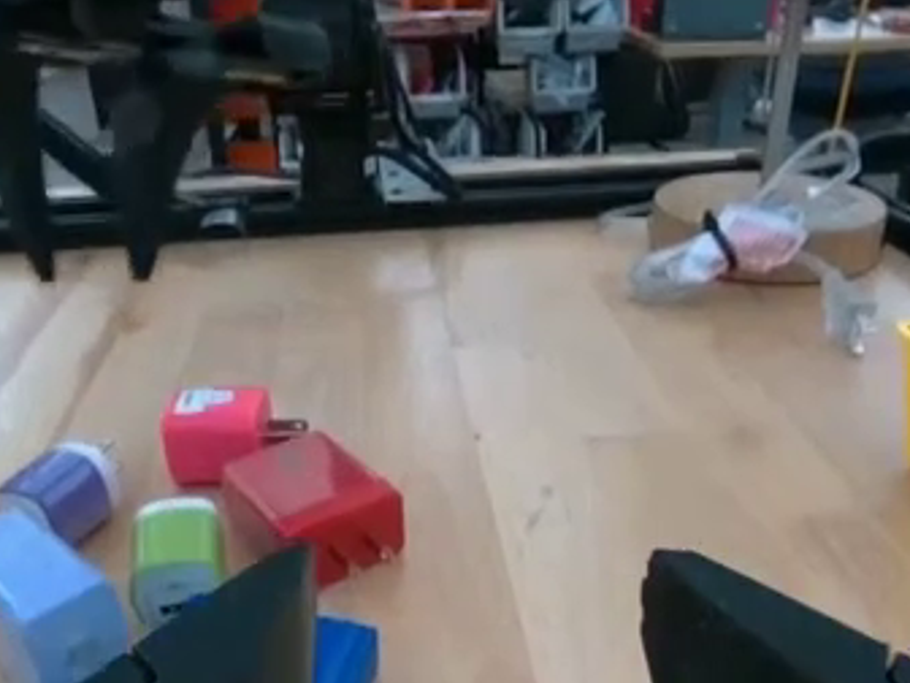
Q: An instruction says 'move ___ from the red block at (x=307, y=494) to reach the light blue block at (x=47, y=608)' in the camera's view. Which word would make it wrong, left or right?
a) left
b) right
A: b
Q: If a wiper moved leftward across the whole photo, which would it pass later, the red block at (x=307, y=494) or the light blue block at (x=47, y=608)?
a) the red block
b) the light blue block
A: b
